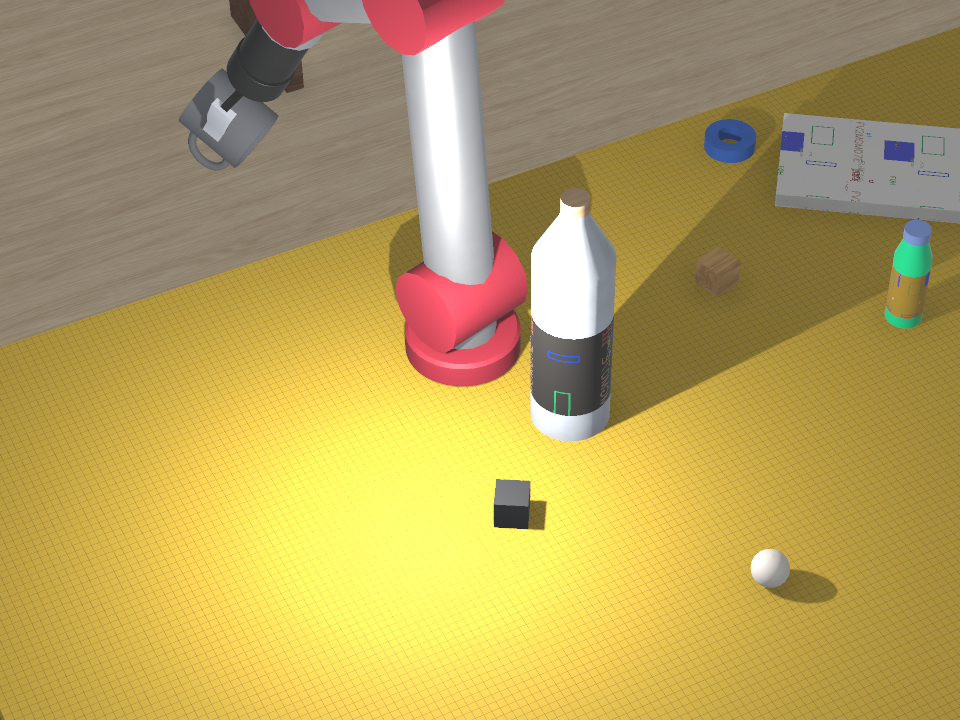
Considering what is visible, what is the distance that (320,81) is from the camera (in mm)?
4089

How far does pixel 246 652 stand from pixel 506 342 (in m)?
0.49

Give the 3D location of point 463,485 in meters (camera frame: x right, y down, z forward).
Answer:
(-0.018, 0.135, 2.356)

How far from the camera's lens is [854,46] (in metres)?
4.15

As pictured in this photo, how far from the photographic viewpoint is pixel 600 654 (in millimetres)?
2191

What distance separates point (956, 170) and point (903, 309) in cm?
27.8

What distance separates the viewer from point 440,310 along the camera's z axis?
2.39 metres

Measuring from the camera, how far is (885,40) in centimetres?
416.1

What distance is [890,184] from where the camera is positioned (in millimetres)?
2675

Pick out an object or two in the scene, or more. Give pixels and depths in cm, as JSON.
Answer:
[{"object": "mug", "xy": [237, 131], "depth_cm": 262.1}, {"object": "bottle", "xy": [910, 276], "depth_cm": 246.6}]

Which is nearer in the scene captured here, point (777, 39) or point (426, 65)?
point (426, 65)

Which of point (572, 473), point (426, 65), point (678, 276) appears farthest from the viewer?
point (678, 276)

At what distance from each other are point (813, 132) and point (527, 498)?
2.384ft

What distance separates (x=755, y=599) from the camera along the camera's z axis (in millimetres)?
2239

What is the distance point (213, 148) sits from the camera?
2.65m

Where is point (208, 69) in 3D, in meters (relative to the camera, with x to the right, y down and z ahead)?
(-0.509, -0.545, 4.119)

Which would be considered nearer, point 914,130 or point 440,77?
point 440,77

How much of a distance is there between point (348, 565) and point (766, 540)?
437 mm
